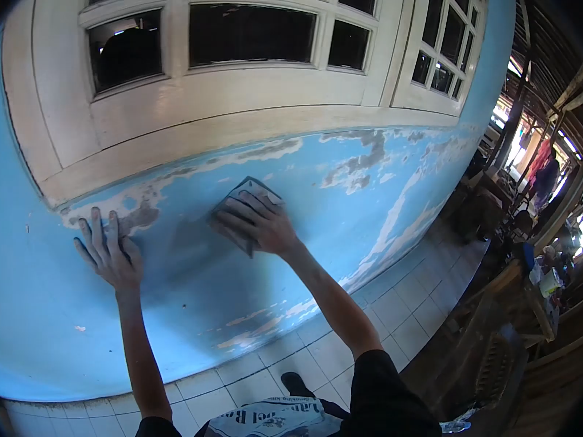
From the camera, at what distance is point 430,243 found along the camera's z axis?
6.710 feet

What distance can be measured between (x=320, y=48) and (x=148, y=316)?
651 mm

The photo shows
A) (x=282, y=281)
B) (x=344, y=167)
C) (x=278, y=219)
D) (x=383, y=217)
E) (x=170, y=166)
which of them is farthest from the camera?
(x=383, y=217)

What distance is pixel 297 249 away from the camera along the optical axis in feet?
1.37

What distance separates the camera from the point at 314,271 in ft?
1.35

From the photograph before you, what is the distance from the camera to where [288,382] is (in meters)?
1.13

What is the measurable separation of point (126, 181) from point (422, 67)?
2.007 ft

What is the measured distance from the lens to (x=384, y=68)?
31.6 centimetres

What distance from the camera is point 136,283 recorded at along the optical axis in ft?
0.96

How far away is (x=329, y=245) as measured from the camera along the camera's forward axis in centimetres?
71.7

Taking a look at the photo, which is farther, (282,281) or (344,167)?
(282,281)

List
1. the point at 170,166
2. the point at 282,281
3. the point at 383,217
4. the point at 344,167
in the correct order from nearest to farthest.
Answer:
the point at 170,166
the point at 344,167
the point at 282,281
the point at 383,217

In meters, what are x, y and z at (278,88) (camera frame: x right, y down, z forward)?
(-0.015, -0.169, 0.256)

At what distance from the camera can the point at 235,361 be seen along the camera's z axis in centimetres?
122.7

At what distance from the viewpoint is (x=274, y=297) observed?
771 millimetres

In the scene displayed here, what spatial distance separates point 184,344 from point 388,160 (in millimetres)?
901

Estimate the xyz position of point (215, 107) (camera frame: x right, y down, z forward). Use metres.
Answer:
(-0.088, -0.132, 0.230)

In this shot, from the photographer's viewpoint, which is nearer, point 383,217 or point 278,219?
point 278,219

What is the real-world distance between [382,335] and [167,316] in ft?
5.05

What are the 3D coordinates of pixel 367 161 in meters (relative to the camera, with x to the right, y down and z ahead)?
(0.176, -0.132, 0.486)

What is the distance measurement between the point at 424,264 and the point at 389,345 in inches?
36.23

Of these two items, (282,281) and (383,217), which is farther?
(383,217)

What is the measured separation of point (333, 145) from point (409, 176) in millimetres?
463
